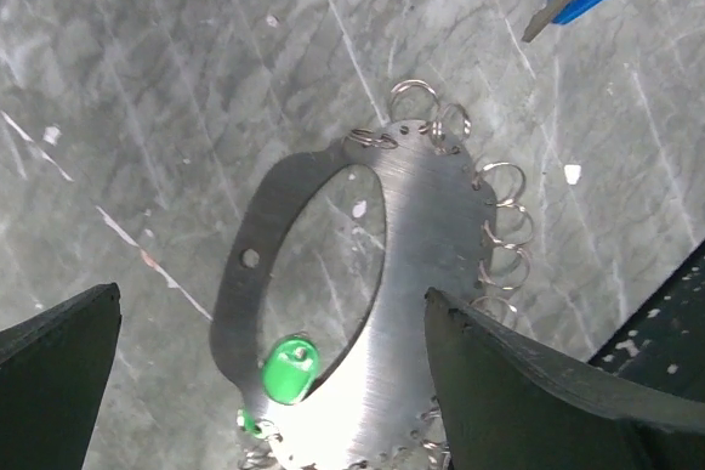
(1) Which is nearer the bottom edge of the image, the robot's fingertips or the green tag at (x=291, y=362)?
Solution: the green tag at (x=291, y=362)
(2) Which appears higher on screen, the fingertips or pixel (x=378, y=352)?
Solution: the fingertips
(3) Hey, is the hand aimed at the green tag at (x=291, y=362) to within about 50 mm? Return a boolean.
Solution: false
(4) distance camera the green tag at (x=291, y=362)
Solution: approximately 242 mm
